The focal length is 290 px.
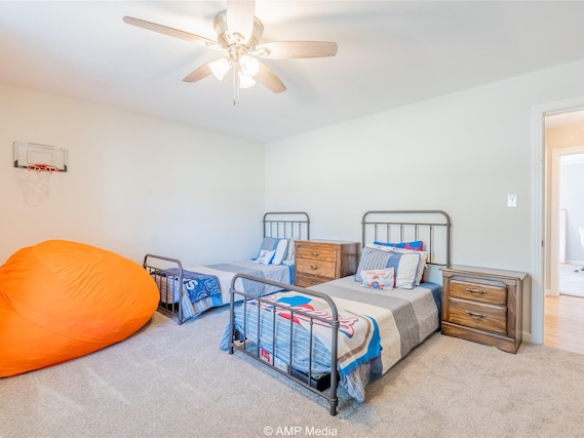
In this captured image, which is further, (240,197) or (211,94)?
(240,197)

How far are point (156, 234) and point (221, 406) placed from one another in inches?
107

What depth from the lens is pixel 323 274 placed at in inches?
143

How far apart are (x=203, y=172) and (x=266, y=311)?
2826 millimetres

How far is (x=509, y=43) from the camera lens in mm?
2148

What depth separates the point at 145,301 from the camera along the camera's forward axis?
282cm

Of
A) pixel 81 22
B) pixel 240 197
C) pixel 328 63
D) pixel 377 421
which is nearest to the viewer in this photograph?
pixel 377 421

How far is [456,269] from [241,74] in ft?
8.31

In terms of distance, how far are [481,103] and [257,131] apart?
2970 millimetres

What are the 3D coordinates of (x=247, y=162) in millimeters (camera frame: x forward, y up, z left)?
(4952, 959, 743)

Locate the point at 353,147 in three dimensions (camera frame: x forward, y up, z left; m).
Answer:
(3.93, 0.98, -0.84)

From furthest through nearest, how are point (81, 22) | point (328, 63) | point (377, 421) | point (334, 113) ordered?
point (334, 113), point (328, 63), point (81, 22), point (377, 421)

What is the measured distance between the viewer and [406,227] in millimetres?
3425

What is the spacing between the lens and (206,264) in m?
4.43

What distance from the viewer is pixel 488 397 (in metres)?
1.82

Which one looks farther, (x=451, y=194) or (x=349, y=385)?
(x=451, y=194)

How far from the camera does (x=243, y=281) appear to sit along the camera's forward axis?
3575 millimetres

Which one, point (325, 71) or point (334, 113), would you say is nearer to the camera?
point (325, 71)

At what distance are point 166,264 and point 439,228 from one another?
11.5 ft

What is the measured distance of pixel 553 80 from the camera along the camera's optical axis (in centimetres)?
249

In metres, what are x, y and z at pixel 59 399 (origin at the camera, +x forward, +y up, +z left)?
(1.87, -1.14, 1.46)

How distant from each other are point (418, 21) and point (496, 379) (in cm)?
255

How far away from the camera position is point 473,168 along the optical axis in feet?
9.62
